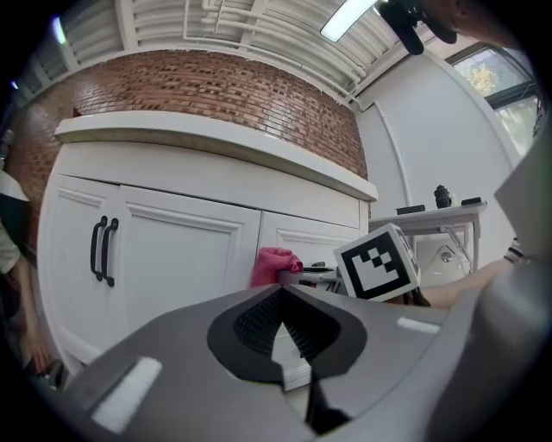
The distance between the lens and the cloth at (x=272, y=265) is 20.8 centimetres.
Checking pixel (x=213, y=169) against pixel (x=368, y=242), the one with less depth is pixel (x=368, y=242).
Taking depth into account, pixel (x=213, y=169) and the cloth at (x=272, y=265) are 21.0 centimetres apart.
Pixel (x=228, y=120) and pixel (x=312, y=156) are 84.8 centimetres apart.
The depth of pixel (x=228, y=120) is 75.5 centimetres.
Straight-line distance, pixel (x=368, y=242) to pixel (x=207, y=209): 24.4 centimetres.
A string stretched from pixel (x=245, y=205) to pixel (x=383, y=161) would measure 165.9 centimetres.
